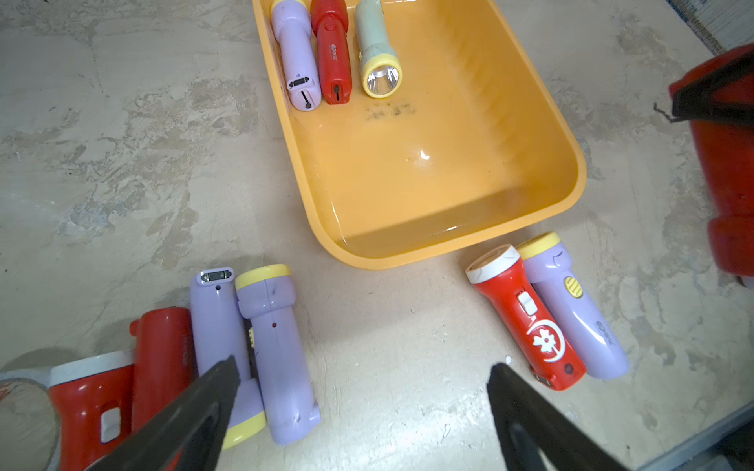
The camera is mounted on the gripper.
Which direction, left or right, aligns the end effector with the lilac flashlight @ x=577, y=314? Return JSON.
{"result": "right"}

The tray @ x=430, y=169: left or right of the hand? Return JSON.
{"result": "right"}

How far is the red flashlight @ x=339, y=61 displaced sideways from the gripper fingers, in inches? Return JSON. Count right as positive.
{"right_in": -1.2}

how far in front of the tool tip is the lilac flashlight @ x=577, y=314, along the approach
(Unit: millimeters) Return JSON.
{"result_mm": 109}

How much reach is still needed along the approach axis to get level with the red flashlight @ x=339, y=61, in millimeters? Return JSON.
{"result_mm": 270}

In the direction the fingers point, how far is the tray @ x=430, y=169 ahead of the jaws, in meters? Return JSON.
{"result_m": 0.230}

